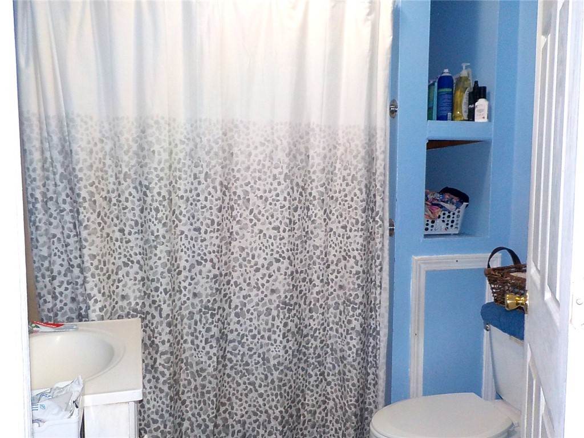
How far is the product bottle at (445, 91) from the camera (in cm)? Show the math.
Edge pixels: (446, 69), (444, 120)
Physical span ≈ 21.1 cm
Apparent span = √((446 − 444)² + (120 − 69)²) = 51 px
Focal length ≈ 510 px
Distance from the camera = focal length × physical span ÷ apparent span = 510 × 21.1 ÷ 51 = 211.0 cm
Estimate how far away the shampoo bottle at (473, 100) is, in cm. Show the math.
Edge pixels: (475, 80), (471, 120)
Physical span ≈ 17.0 cm
Apparent span = √((475 − 471)² + (120 − 80)²) = 40 px
Distance from the camera = focal length × physical span ÷ apparent span = 510 × 17.0 ÷ 40 = 216.8 cm
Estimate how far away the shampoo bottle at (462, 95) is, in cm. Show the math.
Edge pixels: (465, 62), (459, 120)
Physical span ≈ 24.1 cm
Apparent span = √((465 − 459)² + (120 − 62)²) = 58 px
Distance from the camera = focal length × physical span ÷ apparent span = 510 × 24.1 ÷ 58 = 211.9 cm
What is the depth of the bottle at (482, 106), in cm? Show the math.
Edge pixels: (481, 86), (481, 122)
Physical span ≈ 14.9 cm
Apparent span = 122 − 86 = 36 px
Distance from the camera = focal length × physical span ÷ apparent span = 510 × 14.9 ÷ 36 = 211.1 cm
